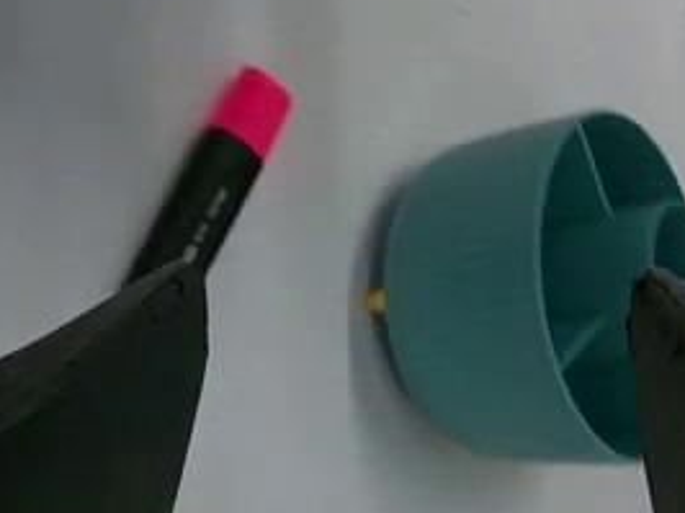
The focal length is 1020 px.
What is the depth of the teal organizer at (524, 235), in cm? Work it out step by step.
Physical size ≈ 13.5 cm
Edges: (544, 125), (544, 460)
Size in pixels = 460 - 125 = 335 px
Distance = focal length × physical size / size in pixels = 1020 × 13.5 / 335 = 41.1 cm
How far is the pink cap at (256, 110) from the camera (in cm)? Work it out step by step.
Physical size ≈ 2.5 cm
Edges: (225, 92), (282, 126)
Size in pixels = √((282 - 225)² + (126 - 92)²) = 66 px
Distance = focal length × physical size / size in pixels = 1020 × 2.5 / 66 = 38.6 cm
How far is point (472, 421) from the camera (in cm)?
41.1
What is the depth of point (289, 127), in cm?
41.4
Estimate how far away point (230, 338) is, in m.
0.371
